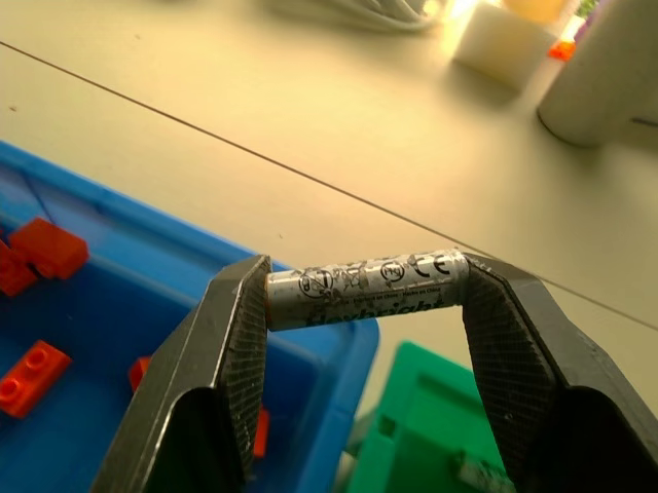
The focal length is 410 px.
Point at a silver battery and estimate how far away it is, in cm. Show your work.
Location: (401, 285)
Opposite edges: (269, 302), (466, 275)
Apparent size = √((466 - 269)² + (302 - 275)²) = 199 px
Physical size ≈ 4.5 cm
Distance = focal length · physical size / apparent size = 410 · 4.5 / 199 = 9.3 cm
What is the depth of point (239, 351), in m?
0.07
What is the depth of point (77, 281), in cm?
20.3
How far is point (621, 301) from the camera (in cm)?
27.2
